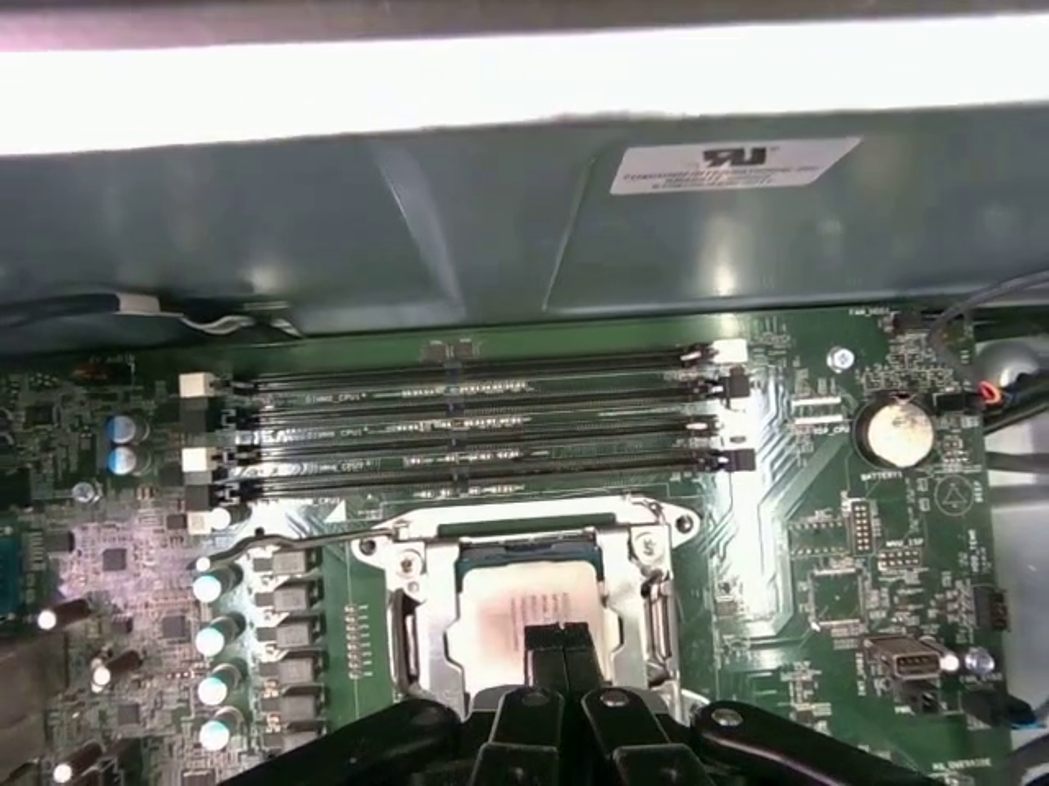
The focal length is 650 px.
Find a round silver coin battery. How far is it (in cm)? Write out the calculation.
Position in the image: (897, 429)
Opposite edges: (856, 433), (935, 433)
Size in pixels = 935 - 856 = 79 px
True size ≈ 2.3 cm
Distance = focal length * true size / size in pixels = 650 * 2.3 / 79 = 18.9 cm
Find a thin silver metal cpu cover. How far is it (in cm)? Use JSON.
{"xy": [430, 611], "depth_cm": 18.5}
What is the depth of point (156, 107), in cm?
4.6
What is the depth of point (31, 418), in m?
0.19
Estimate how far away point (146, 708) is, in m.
0.19
